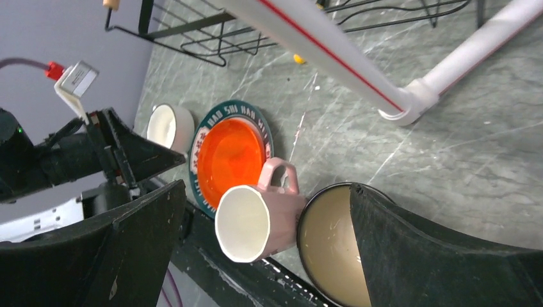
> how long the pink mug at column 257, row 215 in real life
4.3 inches.
